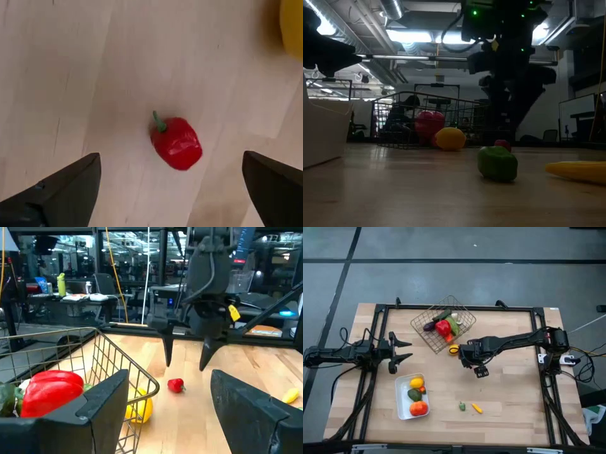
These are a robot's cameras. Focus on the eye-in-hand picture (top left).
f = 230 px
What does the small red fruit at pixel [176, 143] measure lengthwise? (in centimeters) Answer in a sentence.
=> I'd put the small red fruit at pixel [176, 143] at 4.4 centimetres.
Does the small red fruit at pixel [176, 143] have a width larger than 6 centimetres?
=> No.
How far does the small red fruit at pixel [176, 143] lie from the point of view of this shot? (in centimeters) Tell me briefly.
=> Maybe 14.6 centimetres.
